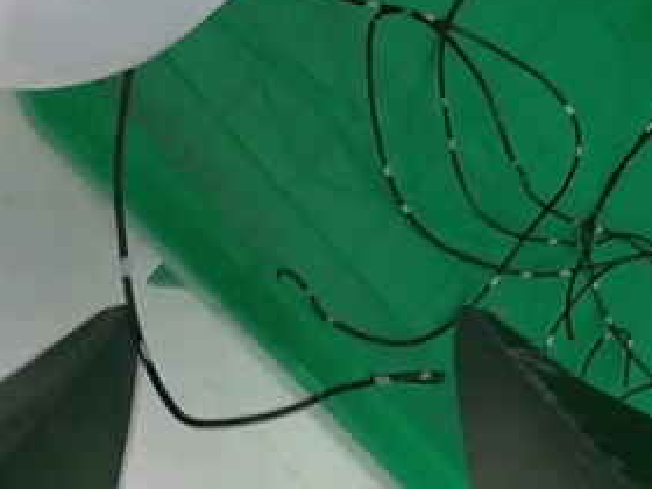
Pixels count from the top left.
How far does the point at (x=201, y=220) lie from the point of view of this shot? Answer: 17.7 cm
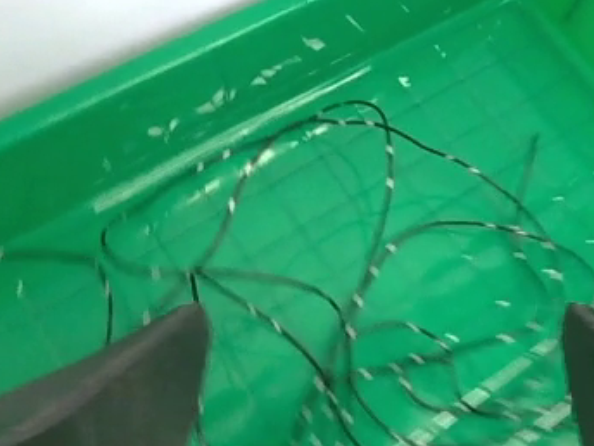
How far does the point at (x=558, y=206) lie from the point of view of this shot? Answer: 30.6 cm
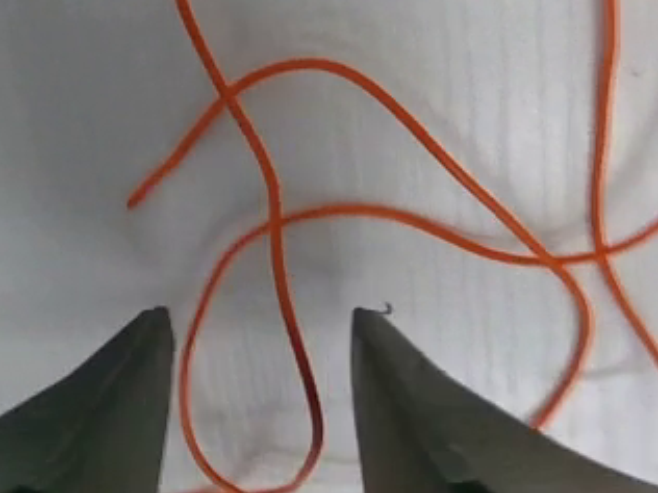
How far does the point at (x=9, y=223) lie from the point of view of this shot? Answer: 15.0 cm
